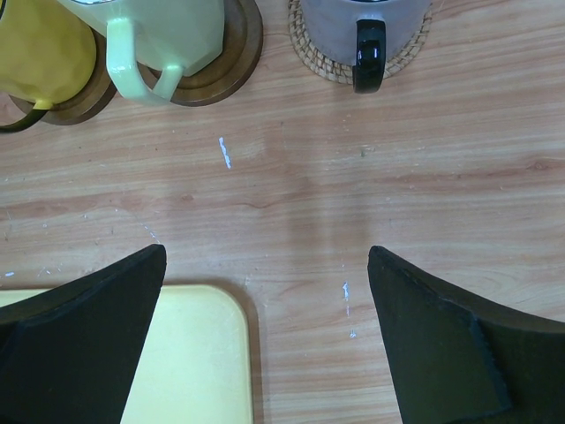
Looking at the image, how far left or right of the fingertips is the woven coaster at (322, 62)? Tell me briefly.
Estimate: 3.9 cm to the right.

Compute the distance from the fingertips to the grey-purple cup at (353, 13). Tell me briefly.
Distance is 13.5 cm.

How far should you strafe to line up with the brown coaster at (79, 102)? Tell me briefly.
That's 16.0 cm to the left.

Does the end effector need a leftward or rightward shift to align with the dark ringed coaster at (234, 53)? Tell me briefly.
The answer is left.

Is the gripper currently to the right of the white-green cup at (168, 35), so that it must move left?
yes

At what distance from the camera does the white-green cup at (168, 35) appear? Tell me briefly.
Estimated at 19.8 cm.

